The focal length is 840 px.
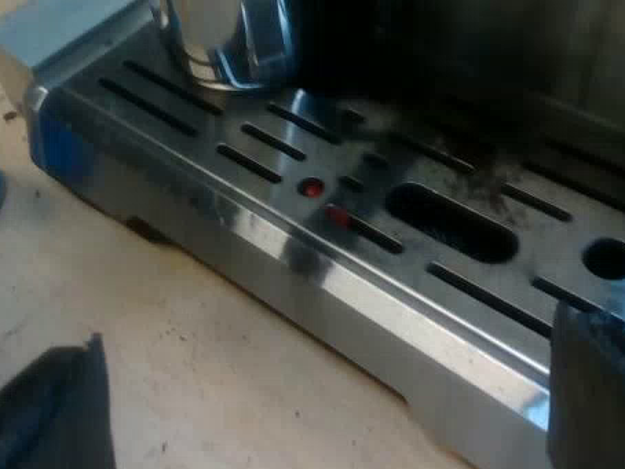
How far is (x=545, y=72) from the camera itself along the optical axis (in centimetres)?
35.1

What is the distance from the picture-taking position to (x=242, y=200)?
0.344m

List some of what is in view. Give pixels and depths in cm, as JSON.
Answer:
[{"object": "worktop", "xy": [220, 416], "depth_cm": 34.2}]

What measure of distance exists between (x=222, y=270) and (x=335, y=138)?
0.075 meters

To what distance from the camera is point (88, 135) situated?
382 millimetres

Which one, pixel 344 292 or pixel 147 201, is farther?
pixel 147 201

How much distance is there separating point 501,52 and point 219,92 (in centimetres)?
12.7

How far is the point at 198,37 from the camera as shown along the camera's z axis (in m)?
0.366

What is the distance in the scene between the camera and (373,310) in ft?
1.000

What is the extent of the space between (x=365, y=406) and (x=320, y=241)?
70 millimetres

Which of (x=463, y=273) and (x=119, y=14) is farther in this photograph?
(x=119, y=14)

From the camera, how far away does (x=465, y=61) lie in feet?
1.246

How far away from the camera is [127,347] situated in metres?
0.369

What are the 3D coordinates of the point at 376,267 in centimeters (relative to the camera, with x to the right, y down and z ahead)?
(2.4, 1.2, 31.3)

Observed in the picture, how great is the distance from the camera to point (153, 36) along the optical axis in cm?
42.6

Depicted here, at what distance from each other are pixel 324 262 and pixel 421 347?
0.052 metres

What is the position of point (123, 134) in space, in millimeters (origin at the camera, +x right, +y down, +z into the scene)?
(-85, -45, 378)
